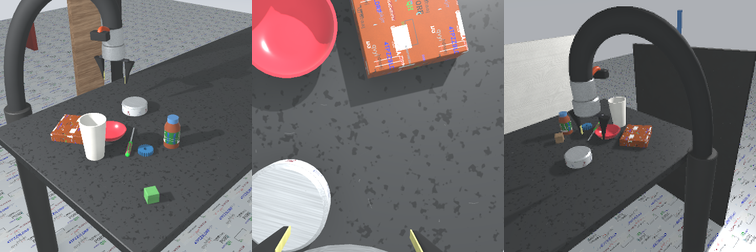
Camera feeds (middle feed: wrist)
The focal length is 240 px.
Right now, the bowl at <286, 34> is 20.1 cm from the gripper tips.
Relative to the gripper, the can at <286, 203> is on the left.
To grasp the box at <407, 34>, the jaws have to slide right.
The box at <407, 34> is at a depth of 22.8 cm.
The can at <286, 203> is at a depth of 22.4 cm.
